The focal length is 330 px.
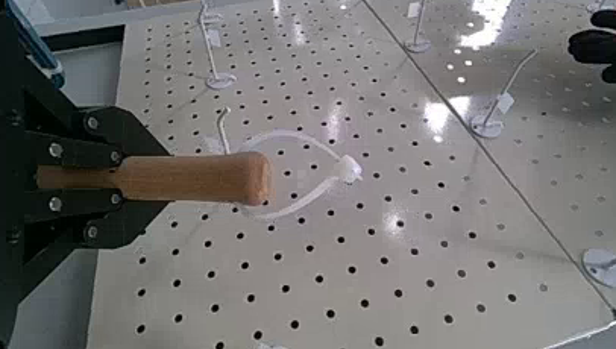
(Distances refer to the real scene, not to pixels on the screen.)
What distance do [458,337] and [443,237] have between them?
8.3cm

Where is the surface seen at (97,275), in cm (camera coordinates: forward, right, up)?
(27.7, -18.1, -8.7)

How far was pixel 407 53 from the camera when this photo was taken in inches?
18.46

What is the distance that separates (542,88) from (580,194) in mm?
164

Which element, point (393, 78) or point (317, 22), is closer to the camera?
point (393, 78)

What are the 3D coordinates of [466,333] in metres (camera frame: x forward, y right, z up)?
(0.246, 0.120, -0.120)

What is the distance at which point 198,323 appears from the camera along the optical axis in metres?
0.253

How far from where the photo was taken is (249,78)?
1.437 feet

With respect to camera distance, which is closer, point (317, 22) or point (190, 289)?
point (190, 289)

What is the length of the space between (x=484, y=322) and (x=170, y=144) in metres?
0.346

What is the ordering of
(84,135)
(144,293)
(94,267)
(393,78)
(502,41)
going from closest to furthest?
(84,135)
(144,293)
(94,267)
(393,78)
(502,41)

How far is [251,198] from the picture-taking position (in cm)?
10.6

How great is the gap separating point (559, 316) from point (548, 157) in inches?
6.80

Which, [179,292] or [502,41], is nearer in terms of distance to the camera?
[179,292]

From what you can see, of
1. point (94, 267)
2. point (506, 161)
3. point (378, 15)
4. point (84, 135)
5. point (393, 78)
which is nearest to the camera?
point (84, 135)

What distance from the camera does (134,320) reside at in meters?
0.254

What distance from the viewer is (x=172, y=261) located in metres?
0.284

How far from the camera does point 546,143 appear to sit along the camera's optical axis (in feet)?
1.187

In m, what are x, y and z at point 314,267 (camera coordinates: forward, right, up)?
(0.279, 0.006, -0.080)

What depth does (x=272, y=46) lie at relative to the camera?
0.484m

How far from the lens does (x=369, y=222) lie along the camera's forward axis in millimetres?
304

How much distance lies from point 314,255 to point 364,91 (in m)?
0.229

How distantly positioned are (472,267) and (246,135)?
0.262 meters
